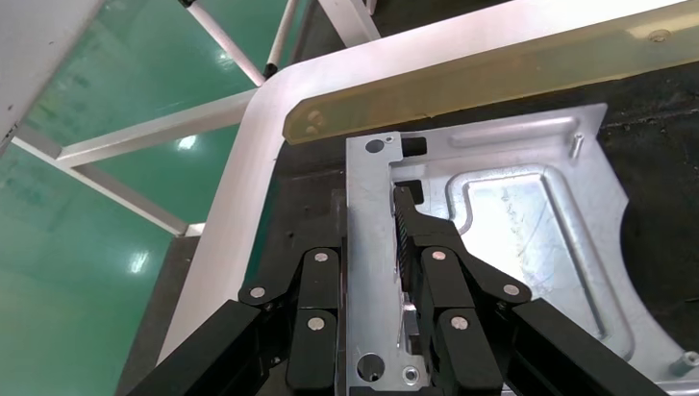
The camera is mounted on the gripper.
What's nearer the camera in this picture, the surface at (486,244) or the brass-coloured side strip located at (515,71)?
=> Of the surface at (486,244) and the brass-coloured side strip located at (515,71), nearest the camera position is the surface at (486,244).
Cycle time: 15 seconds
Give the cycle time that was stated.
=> 15 seconds
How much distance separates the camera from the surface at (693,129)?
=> From where the picture was taken, the surface at (693,129) is about 18.0 cm away.
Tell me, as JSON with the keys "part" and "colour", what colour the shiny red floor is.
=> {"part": "floor", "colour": "green, not red"}
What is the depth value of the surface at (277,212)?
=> The camera is separated from the surface at (277,212) by 27.0 cm.
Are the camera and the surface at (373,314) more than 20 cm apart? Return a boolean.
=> False
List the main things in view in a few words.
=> Black gripper, silver metal panel, yellowish strip, white frame, green floor
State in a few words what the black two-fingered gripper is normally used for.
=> Grasping and holding objects
